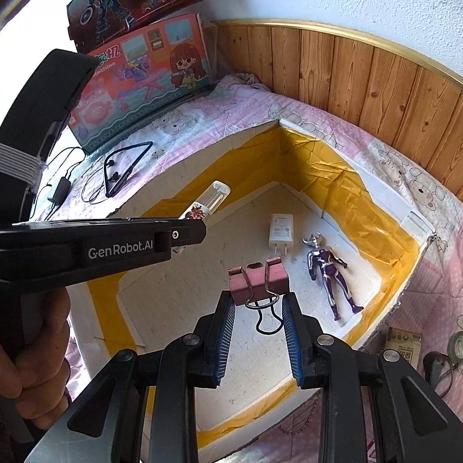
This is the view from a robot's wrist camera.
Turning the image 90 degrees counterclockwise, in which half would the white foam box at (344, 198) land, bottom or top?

top

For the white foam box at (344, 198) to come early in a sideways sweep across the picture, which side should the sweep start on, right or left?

right

